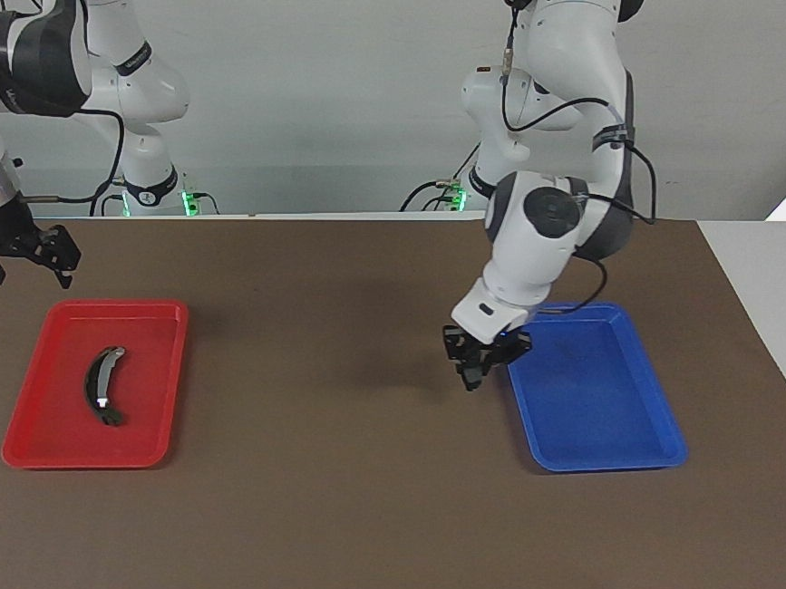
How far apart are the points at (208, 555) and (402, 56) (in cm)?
140.7
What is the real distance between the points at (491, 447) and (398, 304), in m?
0.33
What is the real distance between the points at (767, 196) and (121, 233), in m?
2.31
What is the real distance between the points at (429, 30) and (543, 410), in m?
1.12
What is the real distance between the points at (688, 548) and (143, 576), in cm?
82.0
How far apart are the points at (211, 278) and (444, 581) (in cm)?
70.3
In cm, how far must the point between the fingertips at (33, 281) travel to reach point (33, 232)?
11.3
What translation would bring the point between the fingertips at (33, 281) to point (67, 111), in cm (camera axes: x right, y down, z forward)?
12.2, -17.4, -16.2
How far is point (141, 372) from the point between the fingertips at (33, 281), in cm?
28.4
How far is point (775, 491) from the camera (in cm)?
90.6
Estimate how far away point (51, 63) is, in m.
0.57
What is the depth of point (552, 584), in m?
0.81
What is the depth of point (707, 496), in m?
0.90
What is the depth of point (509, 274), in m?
0.69
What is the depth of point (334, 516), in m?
0.87
